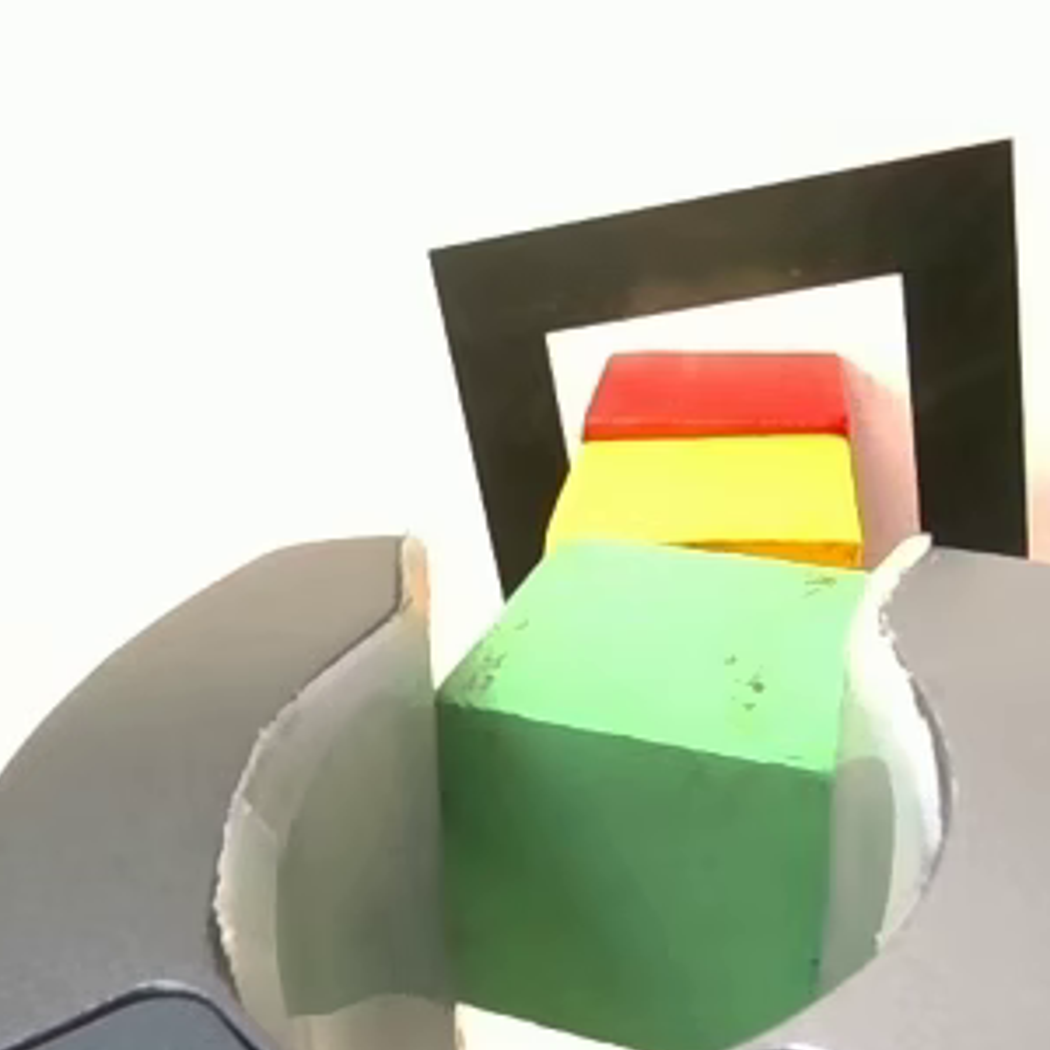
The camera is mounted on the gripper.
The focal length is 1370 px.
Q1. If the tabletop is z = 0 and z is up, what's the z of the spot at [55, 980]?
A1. approximately 7.5 in

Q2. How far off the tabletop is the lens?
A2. approximately 9.6 in

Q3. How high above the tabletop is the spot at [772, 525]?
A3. approximately 2.8 in

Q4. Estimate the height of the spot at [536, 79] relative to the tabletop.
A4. approximately 0.0 in

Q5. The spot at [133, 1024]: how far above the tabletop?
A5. approximately 7.6 in

